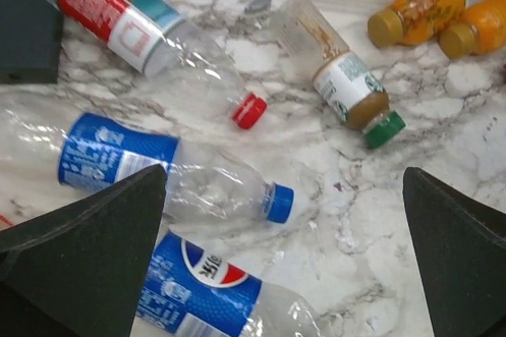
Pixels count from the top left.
Tell me if the blue cap at pixel (279,203) is further right than the fingers. Return JSON.
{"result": false}
Measured only along the gripper's pointing direction, how far away from the fingertips is the blue-capped bottle at pixel (30,135)? Use millimeters. Return JSON.
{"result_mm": 88}
sideways offset the blue-capped bottle at pixel (30,135) vs gripper
Use millimeters. Return JSON. Use signs: + is left.
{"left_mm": 180}
How far forward must the end effector still travel before its fingertips draw level with the blue cap at pixel (279,203)? Use millimeters. Return JSON.
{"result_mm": 73}
